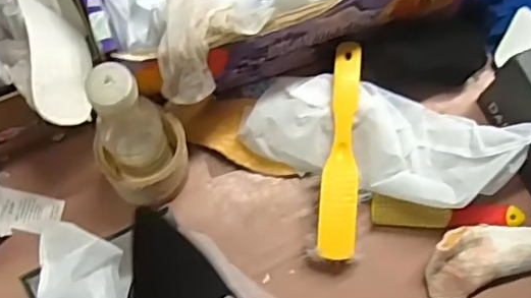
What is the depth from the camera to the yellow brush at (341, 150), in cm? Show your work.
Edge pixels: (349, 42), (333, 263)
Actual size across the line of sight ≈ 23.3 cm
Apparent size = sqrt((349 - 333)^2 + (263 - 42)^2) = 222 px
Focal length ≈ 580 px
Distance from the camera = focal length * actual size / apparent size = 580 * 23.3 / 222 = 60.9 cm
